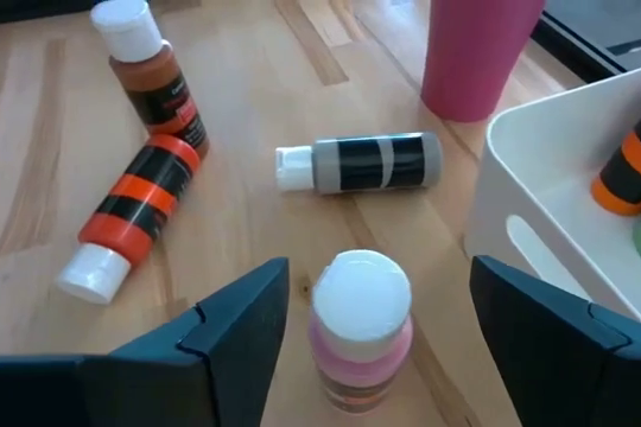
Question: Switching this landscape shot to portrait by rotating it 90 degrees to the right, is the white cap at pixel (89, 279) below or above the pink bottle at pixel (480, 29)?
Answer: above

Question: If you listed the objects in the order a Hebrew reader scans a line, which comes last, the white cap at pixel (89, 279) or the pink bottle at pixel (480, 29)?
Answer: the white cap

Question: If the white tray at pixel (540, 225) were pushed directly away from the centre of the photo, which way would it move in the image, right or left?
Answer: right

